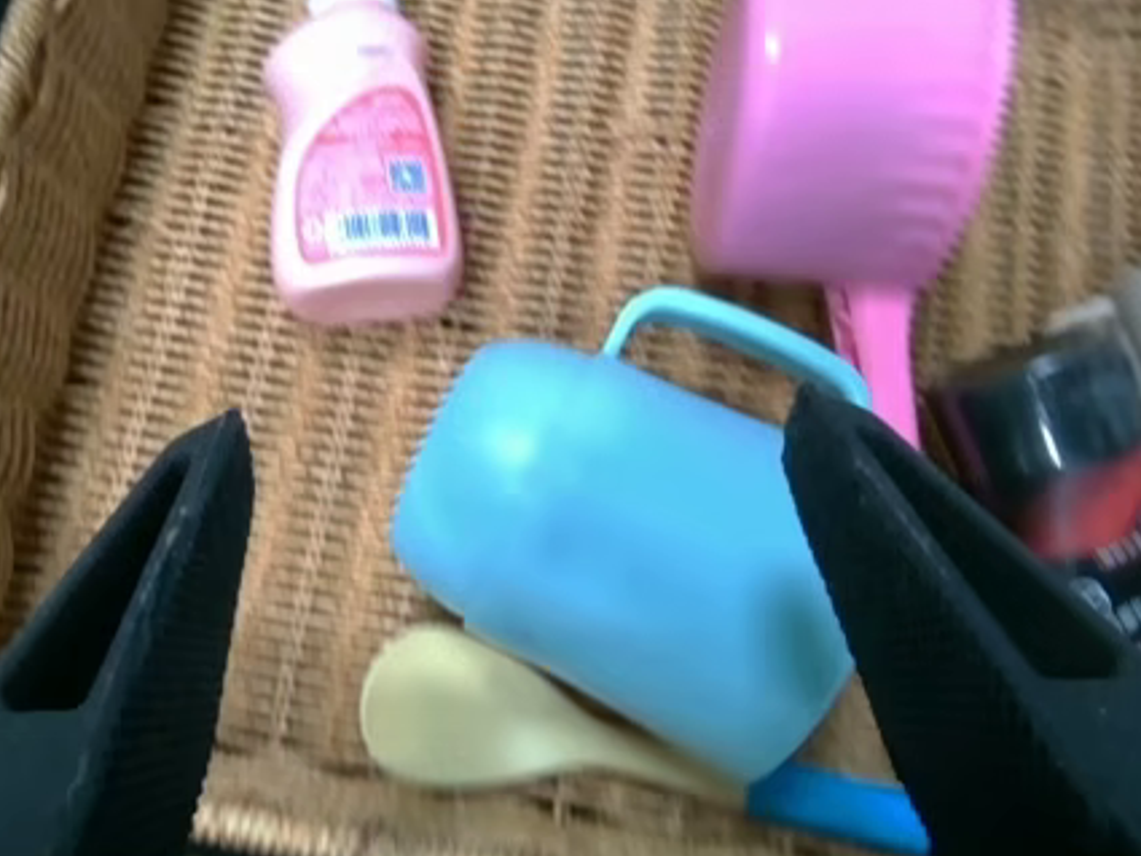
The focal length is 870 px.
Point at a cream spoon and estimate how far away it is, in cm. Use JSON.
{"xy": [506, 731], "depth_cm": 22.6}
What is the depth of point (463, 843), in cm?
18.2
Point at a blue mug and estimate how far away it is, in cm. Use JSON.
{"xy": [640, 570], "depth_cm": 18.5}
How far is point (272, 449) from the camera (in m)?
0.263
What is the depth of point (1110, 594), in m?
0.212
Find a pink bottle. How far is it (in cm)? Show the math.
Pixel: (358, 154)
Edge pixels: (281, 155), (442, 148)
Apparent size = √((442 − 281)² + (155 − 148)²) = 161 px
Actual size ≈ 4.7 cm
Depth = focal length × actual size / apparent size = 870 × 4.7 / 161 = 25.4 cm
